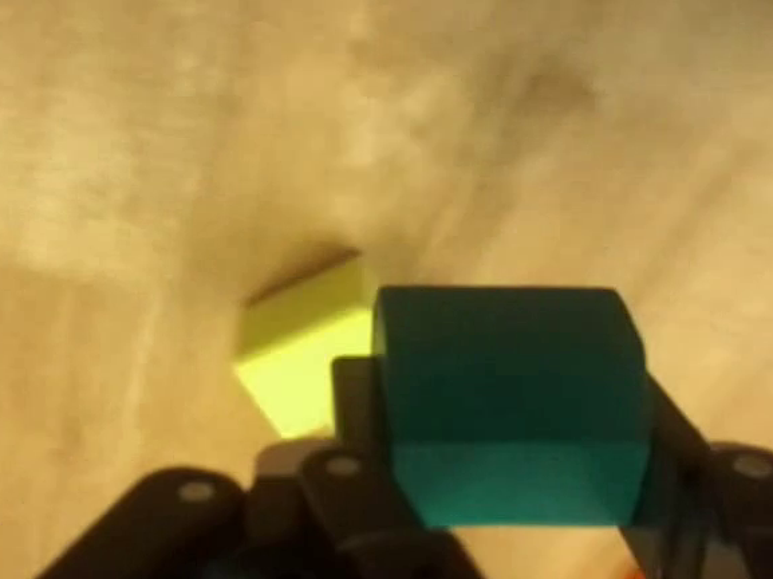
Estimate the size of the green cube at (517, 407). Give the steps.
Physical size ≈ 4.0 cm
Opposite edges: (385, 408), (657, 406)
Size in pixels = sqrt((657 - 385)^2 + (408 - 406)^2) = 272 px
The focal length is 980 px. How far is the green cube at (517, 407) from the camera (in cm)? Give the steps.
Distance from the camera = focal length * physical size / size in pixels = 980 * 4.0 / 272 = 14.4 cm
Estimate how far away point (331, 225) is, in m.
0.235
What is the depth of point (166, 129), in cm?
21.6
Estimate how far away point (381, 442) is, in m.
0.138
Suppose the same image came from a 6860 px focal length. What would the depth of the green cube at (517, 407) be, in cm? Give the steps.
Distance from the camera = focal length * physical size / size in pixels = 6860 * 4.0 / 272 = 100.9 cm
